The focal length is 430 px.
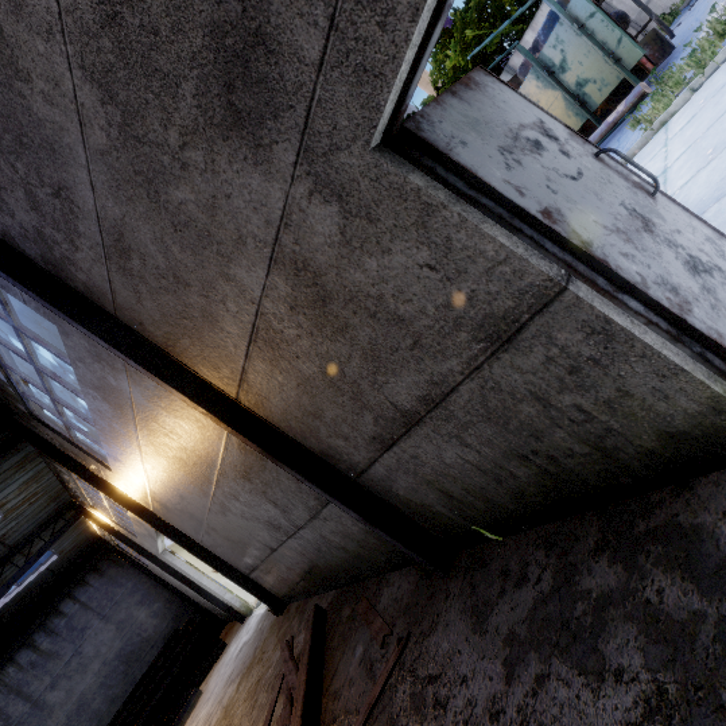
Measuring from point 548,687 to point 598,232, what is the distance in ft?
7.54

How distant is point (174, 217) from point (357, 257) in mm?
1286

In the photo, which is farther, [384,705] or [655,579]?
[384,705]

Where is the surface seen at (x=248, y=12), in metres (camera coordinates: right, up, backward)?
(-0.44, 1.35, -1.61)

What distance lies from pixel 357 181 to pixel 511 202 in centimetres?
69

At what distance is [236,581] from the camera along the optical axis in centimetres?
1048

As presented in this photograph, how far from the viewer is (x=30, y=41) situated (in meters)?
2.25

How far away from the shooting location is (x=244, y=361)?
3.52m

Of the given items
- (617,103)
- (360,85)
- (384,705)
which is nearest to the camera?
(360,85)

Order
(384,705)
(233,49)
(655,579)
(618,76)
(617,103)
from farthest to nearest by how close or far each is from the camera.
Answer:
(617,103) > (618,76) > (384,705) > (655,579) > (233,49)

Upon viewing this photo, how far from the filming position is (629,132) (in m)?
8.41

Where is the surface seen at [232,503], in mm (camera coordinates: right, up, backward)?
(-1933, -2067, -6692)

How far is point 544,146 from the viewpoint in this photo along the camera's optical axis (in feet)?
7.33

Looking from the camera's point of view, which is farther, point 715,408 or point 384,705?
point 384,705

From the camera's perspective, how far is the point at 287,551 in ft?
23.4

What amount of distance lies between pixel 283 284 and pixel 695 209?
161 inches

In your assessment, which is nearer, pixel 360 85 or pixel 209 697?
pixel 360 85

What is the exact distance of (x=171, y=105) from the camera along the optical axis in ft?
6.88

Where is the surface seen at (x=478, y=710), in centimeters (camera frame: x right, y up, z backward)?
(69, -204, -263)

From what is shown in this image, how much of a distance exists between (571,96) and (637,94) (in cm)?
212

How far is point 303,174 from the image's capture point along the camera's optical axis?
6.57 ft

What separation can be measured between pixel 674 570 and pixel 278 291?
2.52 meters

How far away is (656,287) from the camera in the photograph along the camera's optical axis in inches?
73.8
